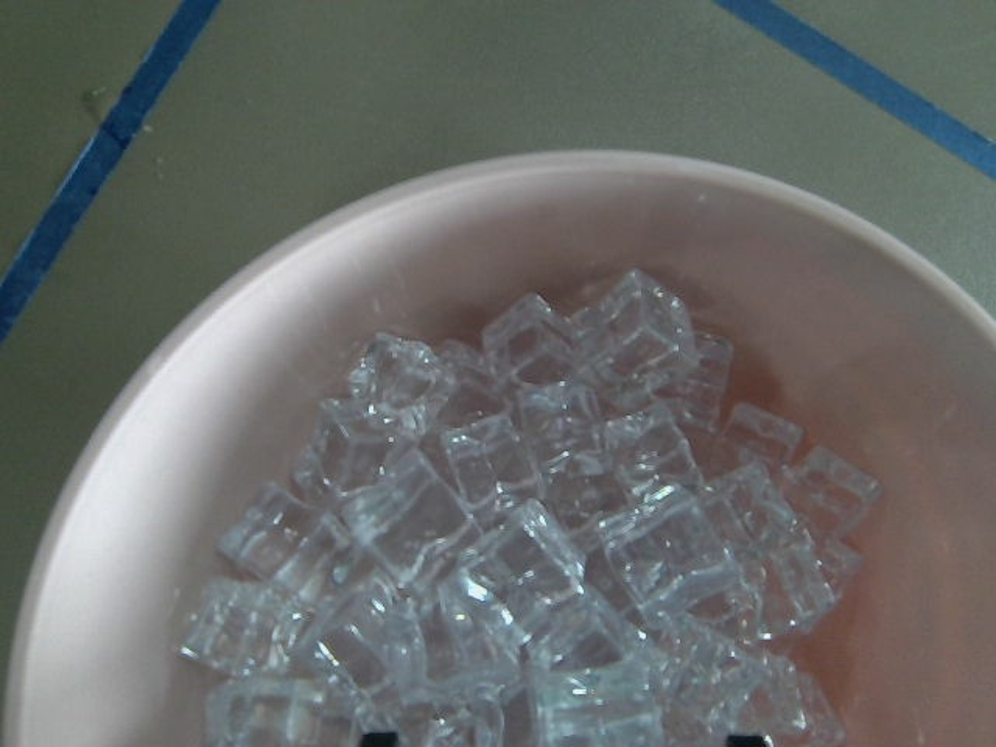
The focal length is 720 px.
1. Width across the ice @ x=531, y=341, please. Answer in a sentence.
A grasp on the ice @ x=531, y=341 requires a jaw opening of about 2.2cm.
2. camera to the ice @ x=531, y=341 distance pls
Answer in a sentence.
The camera is separated from the ice @ x=531, y=341 by 18.0cm.
